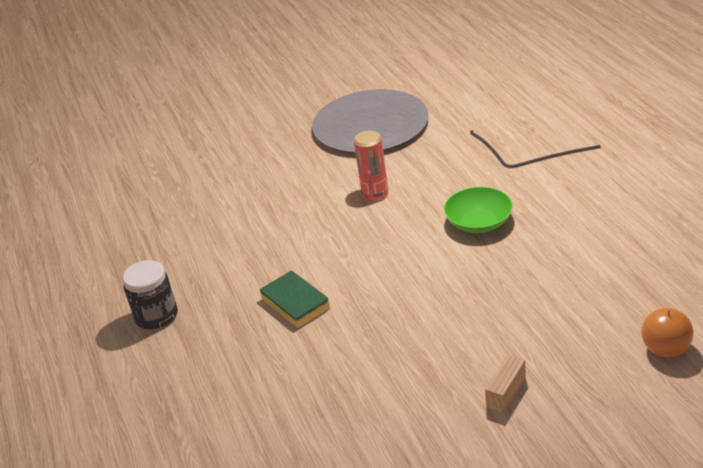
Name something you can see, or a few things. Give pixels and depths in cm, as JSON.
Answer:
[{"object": "sponge", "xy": [294, 298], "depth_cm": 179.0}, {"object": "jar", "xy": [149, 295], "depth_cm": 175.7}]

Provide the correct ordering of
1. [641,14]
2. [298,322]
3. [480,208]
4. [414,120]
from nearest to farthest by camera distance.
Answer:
[298,322], [480,208], [414,120], [641,14]

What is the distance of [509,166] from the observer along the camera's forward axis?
2.053 m

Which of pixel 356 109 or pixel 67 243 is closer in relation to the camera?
pixel 67 243

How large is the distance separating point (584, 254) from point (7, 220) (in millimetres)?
1154

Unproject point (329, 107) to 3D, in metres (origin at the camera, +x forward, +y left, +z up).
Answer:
(2.298, 0.048, 0.278)

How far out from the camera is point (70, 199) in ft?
7.105

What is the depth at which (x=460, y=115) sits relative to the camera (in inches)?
87.86

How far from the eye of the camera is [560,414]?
5.064 feet

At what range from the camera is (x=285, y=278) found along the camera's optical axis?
6.021 ft

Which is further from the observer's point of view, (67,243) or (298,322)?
(67,243)

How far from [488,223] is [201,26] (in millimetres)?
1168

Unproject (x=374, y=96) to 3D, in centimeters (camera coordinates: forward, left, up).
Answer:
(231.6, -5.1, 30.5)

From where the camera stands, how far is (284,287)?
181.7 cm

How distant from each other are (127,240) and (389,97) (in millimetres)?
667

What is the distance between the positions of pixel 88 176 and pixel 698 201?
1237mm

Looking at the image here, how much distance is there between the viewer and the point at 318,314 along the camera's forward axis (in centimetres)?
178.0

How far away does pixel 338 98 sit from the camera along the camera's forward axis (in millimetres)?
2321
